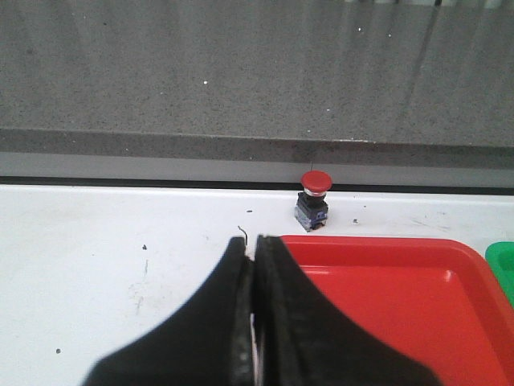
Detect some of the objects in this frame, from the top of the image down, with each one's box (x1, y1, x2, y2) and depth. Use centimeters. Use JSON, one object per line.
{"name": "small jar with red lid", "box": [295, 170, 332, 232], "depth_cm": 50.3}
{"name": "red plastic tray", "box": [282, 236, 514, 386], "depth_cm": 44.5}

